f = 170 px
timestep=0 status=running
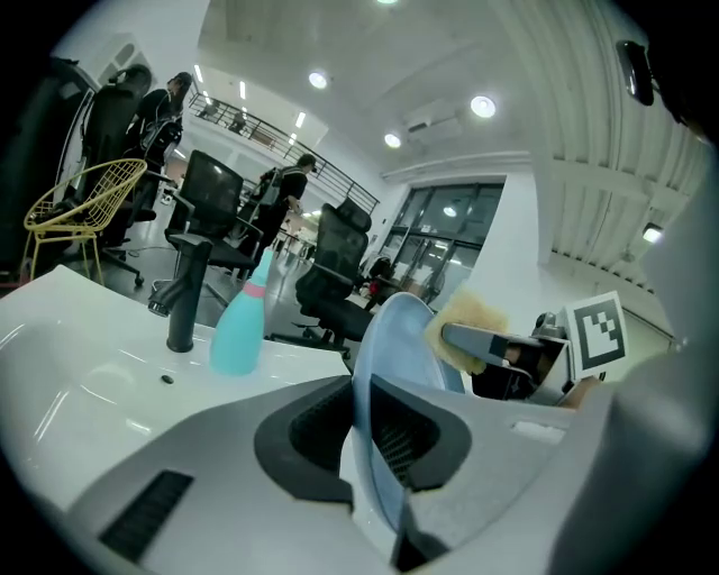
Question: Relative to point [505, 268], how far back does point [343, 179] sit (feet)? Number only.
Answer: 8.4

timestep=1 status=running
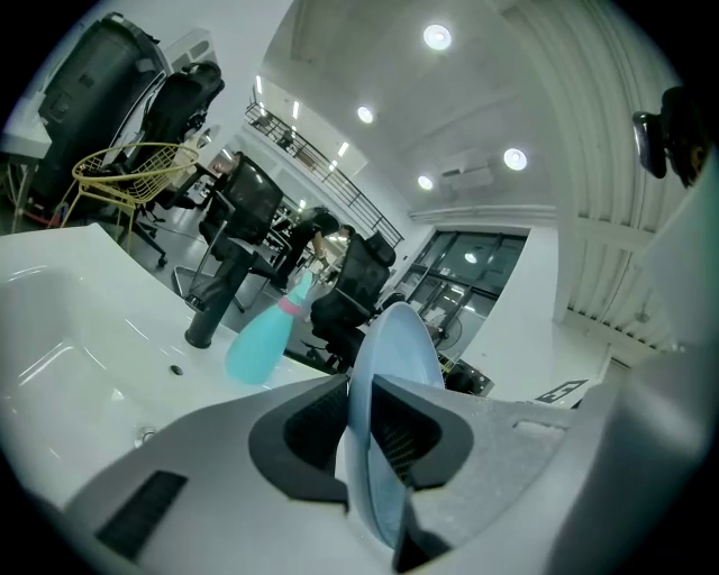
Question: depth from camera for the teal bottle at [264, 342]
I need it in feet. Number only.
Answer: 0.7

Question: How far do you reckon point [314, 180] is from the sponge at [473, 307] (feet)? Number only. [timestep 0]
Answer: 19.2

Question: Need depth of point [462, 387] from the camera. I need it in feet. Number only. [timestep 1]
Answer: 6.6

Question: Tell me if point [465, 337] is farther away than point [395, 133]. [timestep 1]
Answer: No.

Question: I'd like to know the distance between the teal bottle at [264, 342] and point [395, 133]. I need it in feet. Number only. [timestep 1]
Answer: 21.1

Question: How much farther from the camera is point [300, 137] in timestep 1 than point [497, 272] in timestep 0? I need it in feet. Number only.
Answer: 5.3

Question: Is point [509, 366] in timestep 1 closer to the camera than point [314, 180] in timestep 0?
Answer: Yes.

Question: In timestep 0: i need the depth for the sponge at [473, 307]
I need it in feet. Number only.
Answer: 0.6

